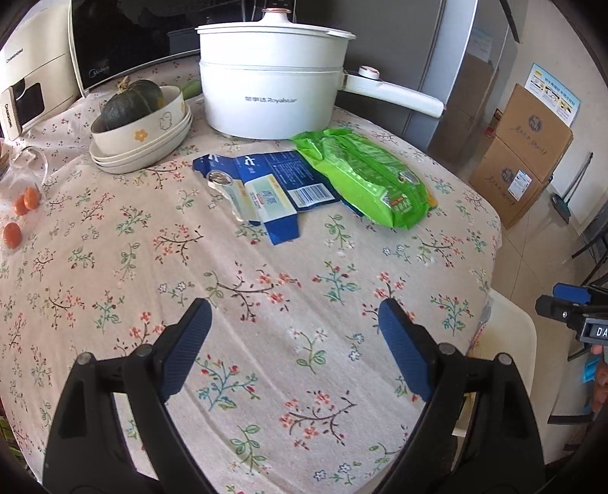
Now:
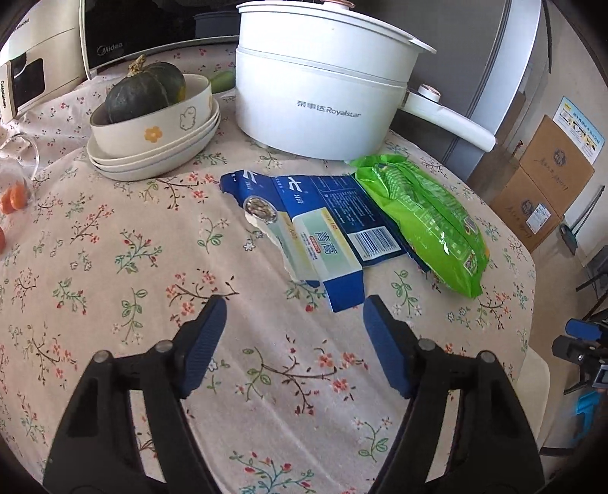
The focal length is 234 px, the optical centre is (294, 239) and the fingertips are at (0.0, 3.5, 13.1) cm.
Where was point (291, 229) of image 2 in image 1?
[243, 190]
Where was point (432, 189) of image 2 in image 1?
[369, 151]
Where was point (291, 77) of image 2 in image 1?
[241, 80]
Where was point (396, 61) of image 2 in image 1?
[325, 52]
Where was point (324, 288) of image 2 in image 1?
[264, 227]
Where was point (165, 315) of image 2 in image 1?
[152, 257]
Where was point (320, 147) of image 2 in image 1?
[269, 130]
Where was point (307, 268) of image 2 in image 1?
[251, 214]
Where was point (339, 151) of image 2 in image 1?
[283, 130]
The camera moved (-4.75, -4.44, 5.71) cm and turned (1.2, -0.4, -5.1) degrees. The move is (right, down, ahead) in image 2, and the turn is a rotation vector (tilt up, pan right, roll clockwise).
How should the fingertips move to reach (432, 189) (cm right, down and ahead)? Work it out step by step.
Match in image 1: (369, 151)
Lens distortion: too large to triangulate
Depth by eye ≈ 23.5 cm
Right of the camera ≈ 16.2 cm
Down from the camera ≈ -5.8 cm
Offset = (right, down, depth) - fingertips = (16.2, -5.8, 23.5) - (0.0, 3.5, 13.1) = (16.2, -9.3, 10.4) cm
Would the fingertips close on that exact spot? no
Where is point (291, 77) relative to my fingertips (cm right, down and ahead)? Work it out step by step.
Match in image 1: (241, 80)
Lens distortion: too large to triangulate
Depth by eye ≈ 18.4 cm
Right of the camera ≈ -0.3 cm
Down from the camera ≈ -15.3 cm
Offset = (right, down, depth) - fingertips = (-0.3, -15.3, 18.4) - (0.0, 3.5, 13.1) = (-0.3, -18.8, 5.3) cm
Would the fingertips close on that exact spot? no
